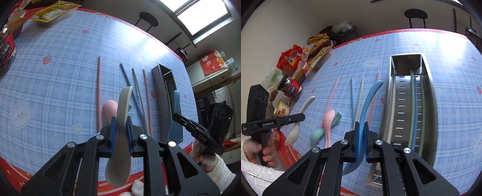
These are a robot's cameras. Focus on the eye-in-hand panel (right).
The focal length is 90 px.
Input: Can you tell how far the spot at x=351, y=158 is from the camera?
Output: That's 6.4 cm.
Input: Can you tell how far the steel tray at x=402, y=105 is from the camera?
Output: That's 18.4 cm.
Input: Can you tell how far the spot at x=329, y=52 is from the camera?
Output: That's 46.5 cm.
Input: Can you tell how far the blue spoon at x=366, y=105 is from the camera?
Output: That's 12.9 cm.
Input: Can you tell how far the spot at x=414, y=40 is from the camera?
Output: That's 26.2 cm.
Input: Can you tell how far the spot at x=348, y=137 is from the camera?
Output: That's 8.8 cm.
